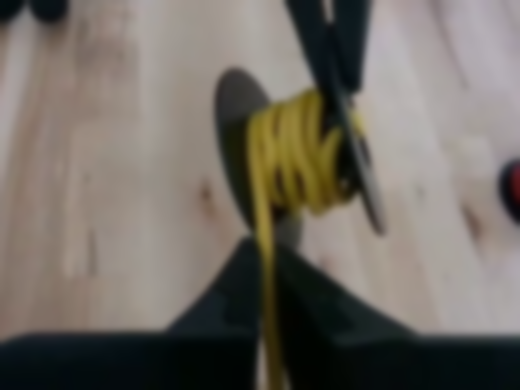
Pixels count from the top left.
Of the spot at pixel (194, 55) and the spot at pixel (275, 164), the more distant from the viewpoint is the spot at pixel (194, 55).
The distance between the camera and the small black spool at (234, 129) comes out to 0.109 m.
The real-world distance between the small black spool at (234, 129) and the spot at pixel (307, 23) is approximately 0.036 m.
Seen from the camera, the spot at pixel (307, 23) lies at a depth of 0.094 m.
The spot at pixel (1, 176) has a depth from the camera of 0.190 m.
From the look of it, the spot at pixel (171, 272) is 0.197 m from the camera.
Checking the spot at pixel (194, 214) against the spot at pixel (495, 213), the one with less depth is the spot at pixel (194, 214).
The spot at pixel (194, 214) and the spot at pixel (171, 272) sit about 0.037 m from each other.
